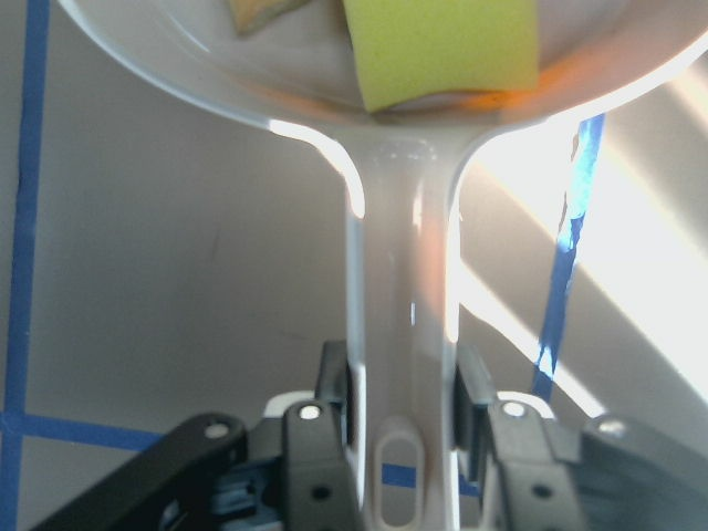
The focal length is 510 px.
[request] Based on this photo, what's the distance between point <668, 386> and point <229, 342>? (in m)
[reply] Roughly 0.198 m.
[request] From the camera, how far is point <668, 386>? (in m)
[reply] Roughly 0.229 m.
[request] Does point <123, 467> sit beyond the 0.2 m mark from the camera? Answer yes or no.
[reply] No.
